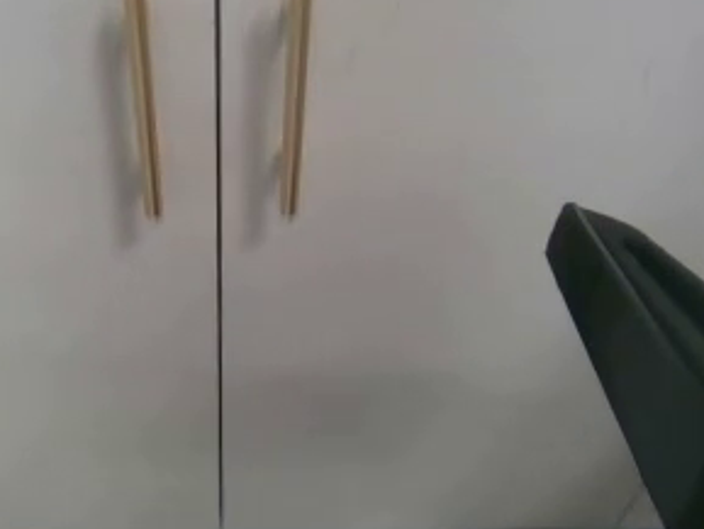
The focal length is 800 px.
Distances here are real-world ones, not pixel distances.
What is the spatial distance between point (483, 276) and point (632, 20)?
0.552 feet

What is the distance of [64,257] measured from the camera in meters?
0.446

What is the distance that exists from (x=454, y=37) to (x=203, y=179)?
0.143m

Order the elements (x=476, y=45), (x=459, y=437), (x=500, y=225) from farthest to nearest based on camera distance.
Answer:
1. (x=459, y=437)
2. (x=500, y=225)
3. (x=476, y=45)

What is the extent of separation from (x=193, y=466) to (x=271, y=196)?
273 millimetres

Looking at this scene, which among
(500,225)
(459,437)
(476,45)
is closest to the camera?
(476,45)

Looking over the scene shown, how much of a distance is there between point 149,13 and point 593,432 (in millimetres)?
467

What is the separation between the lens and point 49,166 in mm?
402

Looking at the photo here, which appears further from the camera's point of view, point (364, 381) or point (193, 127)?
point (364, 381)

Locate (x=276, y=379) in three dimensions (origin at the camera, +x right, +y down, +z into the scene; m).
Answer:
(-0.053, 0.078, 0.548)

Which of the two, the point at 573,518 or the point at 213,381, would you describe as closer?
the point at 213,381

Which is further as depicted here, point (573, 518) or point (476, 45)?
point (573, 518)

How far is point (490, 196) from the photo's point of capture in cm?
46.3

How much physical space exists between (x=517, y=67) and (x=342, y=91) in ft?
0.277

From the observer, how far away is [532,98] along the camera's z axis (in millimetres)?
423

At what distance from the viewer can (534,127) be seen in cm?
43.5

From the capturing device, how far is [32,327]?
48.2 cm

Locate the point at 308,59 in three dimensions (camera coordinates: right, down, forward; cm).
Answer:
(-2.2, -9.7, 38.4)

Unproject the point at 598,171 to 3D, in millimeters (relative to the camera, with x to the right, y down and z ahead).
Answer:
(129, -50, 464)

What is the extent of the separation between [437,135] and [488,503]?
39.1cm

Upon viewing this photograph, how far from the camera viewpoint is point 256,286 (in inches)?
19.03

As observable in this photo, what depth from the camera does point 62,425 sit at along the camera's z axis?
554mm

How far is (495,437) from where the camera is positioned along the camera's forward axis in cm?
63.6
